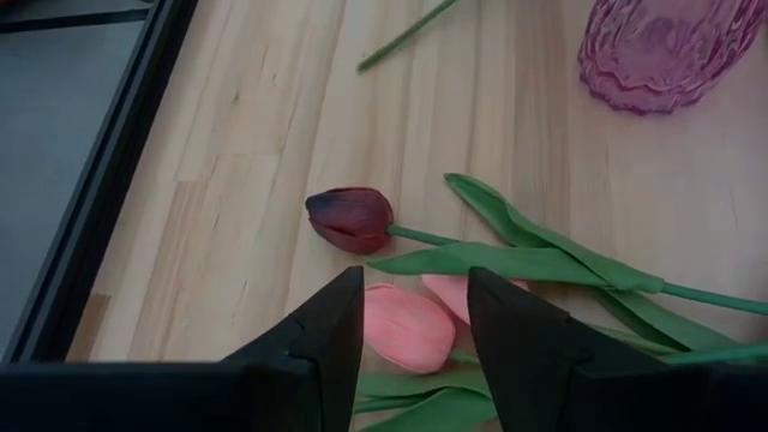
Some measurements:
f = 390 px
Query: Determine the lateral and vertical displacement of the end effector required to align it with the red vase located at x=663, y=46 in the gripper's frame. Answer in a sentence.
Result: In the gripper frame, pointing the fingers straight at the red vase located at x=663, y=46 calls for a shift of 11.5 centimetres to the right and 7.0 centimetres up.
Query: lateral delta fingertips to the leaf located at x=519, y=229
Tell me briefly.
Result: For the leaf located at x=519, y=229: 5.3 centimetres to the right.
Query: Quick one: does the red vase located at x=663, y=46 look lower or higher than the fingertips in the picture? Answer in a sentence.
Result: The red vase located at x=663, y=46 is higher in the picture.
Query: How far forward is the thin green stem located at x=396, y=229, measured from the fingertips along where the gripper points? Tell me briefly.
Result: Roughly 8.9 centimetres ahead of the tips.
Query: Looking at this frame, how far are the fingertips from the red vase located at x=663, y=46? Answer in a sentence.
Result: Distance is 16.4 centimetres.
